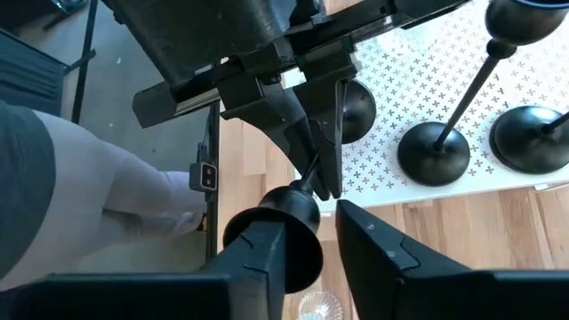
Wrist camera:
The off-center distance of the white rack at (428, 80) from the gripper centerline is 14.5 centimetres to the right.
Along where the gripper points, the separation between its tips and the white rack at (428, 80) is 24.0 centimetres.
The axial distance from the jaws to the black candle stick holders at (436, 150) is 16.9 centimetres.
The left/right gap between the gripper fingers and the black candle stick holders at (436, 150) measures 13.1 centimetres to the right.
Looking through the wrist camera, the vertical separation between the gripper's forward line and the white rack at (428, 80) is 2.7 centimetres up.
